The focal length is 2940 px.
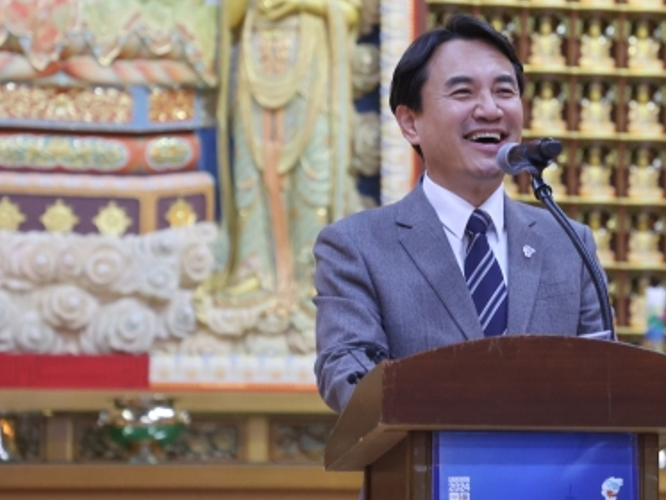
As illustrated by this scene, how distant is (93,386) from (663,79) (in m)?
2.39

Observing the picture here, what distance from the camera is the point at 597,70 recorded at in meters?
10.3

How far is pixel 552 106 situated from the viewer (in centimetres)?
1019

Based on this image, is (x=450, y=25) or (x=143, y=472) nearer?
(x=450, y=25)

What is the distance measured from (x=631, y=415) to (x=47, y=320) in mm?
6489

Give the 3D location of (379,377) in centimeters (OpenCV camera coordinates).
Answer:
(5, 13, 307)

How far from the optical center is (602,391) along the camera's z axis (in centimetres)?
310

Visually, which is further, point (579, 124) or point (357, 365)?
point (579, 124)

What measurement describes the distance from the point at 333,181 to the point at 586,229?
5541 millimetres

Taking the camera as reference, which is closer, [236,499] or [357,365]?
[357,365]

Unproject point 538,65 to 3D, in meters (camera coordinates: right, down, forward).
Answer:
(0.71, -0.64, 10.21)

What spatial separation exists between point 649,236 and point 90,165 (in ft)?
6.52

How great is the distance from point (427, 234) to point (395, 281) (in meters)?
0.10

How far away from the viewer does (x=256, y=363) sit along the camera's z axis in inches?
379

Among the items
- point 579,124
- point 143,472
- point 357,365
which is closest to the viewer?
point 357,365

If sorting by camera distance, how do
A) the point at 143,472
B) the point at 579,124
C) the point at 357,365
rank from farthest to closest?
the point at 579,124 > the point at 143,472 > the point at 357,365

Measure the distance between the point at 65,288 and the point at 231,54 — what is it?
1.05 metres

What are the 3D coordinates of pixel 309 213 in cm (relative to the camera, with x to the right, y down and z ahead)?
(-8, -12, 981)

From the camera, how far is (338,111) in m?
9.85

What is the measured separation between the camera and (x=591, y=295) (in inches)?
166

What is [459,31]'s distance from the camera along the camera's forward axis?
13.6 ft

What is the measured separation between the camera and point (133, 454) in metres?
9.12

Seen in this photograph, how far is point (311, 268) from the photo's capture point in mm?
9808
